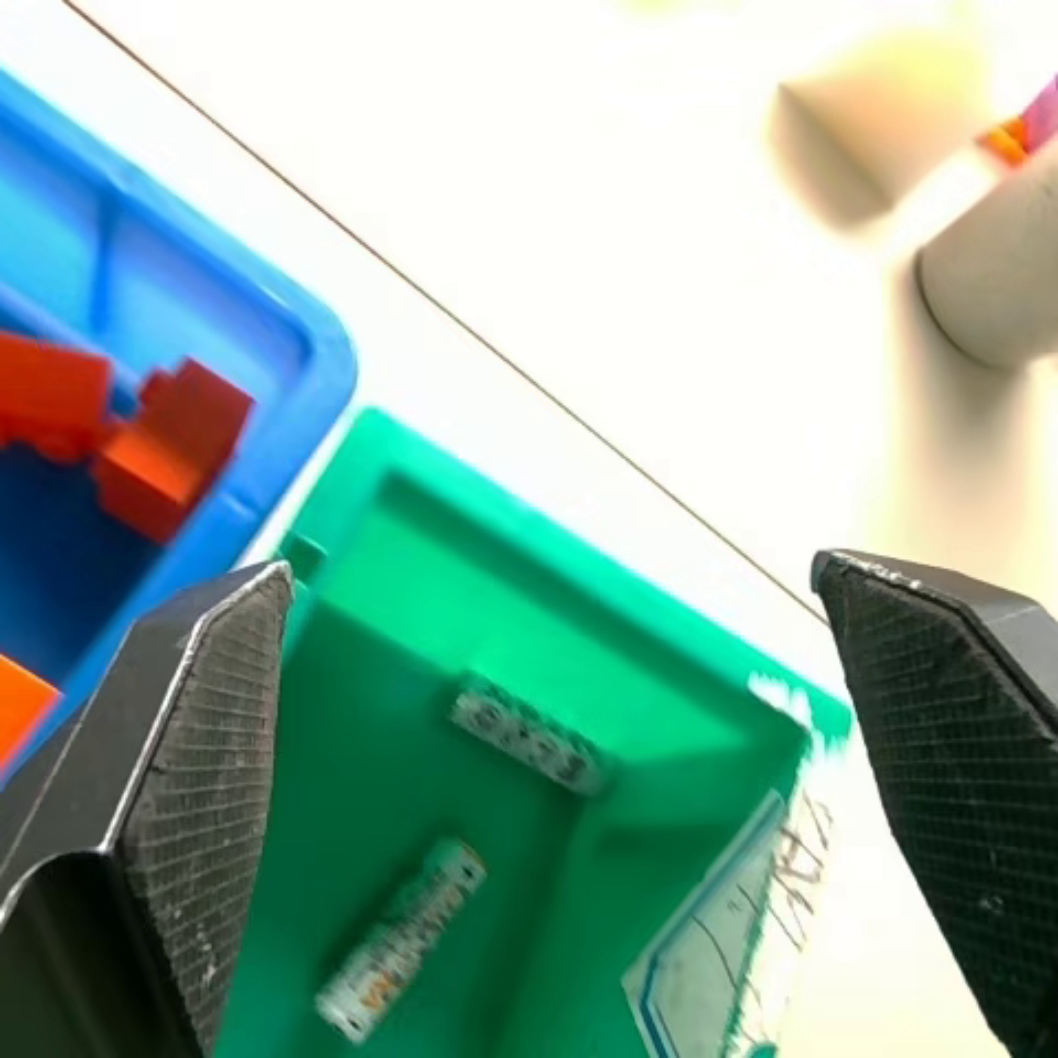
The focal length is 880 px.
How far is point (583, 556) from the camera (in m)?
0.165
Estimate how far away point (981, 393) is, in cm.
38.4
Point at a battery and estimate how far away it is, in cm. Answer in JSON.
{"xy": [378, 970], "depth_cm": 19.6}
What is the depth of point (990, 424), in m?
0.379
